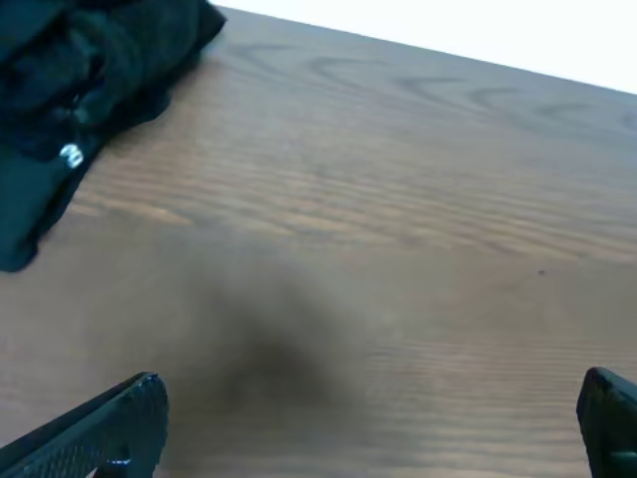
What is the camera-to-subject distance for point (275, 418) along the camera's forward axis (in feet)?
0.820

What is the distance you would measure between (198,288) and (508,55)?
0.545 meters

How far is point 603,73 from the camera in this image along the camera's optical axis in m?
0.606

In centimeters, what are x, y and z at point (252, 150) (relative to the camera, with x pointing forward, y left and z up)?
(38.7, 5.6, 7.7)

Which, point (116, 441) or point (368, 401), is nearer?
point (116, 441)

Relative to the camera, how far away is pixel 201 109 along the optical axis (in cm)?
40.9

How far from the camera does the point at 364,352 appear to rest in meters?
0.284

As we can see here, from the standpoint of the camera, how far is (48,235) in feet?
0.986

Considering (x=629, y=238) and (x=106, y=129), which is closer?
(x=106, y=129)

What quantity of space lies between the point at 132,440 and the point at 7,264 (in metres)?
0.243

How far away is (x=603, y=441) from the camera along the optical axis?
8.0cm

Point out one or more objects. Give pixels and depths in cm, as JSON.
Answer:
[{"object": "plain white strip", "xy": [535, 32], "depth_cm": 56.4}]

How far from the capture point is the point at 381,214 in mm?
365

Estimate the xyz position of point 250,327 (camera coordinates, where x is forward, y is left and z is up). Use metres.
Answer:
(0.283, 0.043, -0.057)

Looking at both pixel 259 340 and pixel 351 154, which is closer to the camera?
pixel 259 340

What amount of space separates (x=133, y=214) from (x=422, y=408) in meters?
0.240

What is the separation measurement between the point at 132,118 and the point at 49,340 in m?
0.192

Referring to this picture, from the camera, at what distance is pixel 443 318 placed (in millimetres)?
310
